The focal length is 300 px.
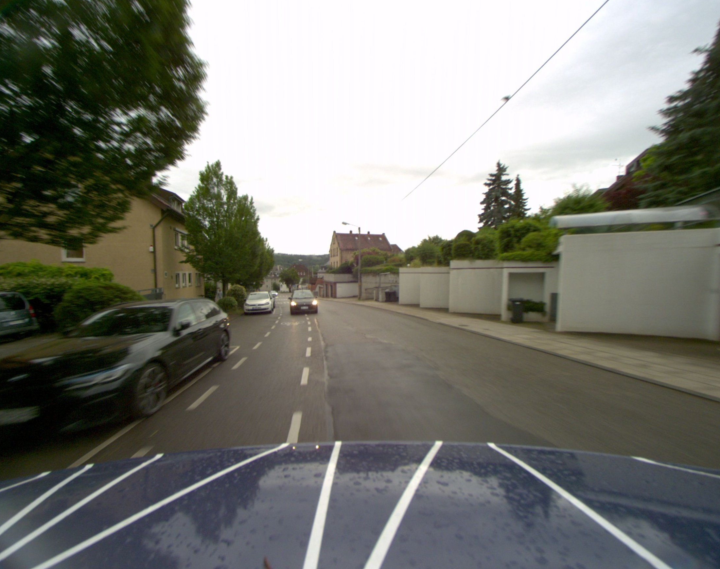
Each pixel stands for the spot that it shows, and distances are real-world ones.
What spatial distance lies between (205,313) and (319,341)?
368cm

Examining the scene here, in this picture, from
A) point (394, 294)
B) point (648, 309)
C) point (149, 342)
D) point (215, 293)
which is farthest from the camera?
point (215, 293)

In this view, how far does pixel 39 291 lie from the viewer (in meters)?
10.6

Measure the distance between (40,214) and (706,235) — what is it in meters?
14.7

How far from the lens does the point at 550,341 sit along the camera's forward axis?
8.01 meters

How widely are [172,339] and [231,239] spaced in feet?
47.4

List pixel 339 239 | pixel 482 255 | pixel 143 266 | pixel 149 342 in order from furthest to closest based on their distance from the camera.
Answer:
pixel 339 239 > pixel 143 266 > pixel 482 255 > pixel 149 342

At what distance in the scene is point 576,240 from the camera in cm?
900

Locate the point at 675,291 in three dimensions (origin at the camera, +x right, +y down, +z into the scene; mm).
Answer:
(8025, 199, 8245)

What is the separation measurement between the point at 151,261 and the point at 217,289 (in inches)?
578

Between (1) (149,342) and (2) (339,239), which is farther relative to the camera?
(2) (339,239)

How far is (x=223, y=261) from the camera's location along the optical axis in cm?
1762

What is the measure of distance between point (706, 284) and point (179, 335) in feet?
39.2

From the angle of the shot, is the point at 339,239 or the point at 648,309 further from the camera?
the point at 339,239

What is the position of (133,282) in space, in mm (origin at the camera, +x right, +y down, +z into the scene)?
(-13516, -84, 16762)

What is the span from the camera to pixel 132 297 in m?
7.78

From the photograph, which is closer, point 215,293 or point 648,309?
point 648,309

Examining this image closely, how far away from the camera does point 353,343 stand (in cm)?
851

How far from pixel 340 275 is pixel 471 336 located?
37.9 meters

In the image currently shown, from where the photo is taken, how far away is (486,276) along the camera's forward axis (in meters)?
15.7

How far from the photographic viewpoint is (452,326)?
11063 millimetres

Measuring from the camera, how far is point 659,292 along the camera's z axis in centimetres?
836

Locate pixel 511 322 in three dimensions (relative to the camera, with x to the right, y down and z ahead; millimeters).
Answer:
(5713, 1470, 11808)
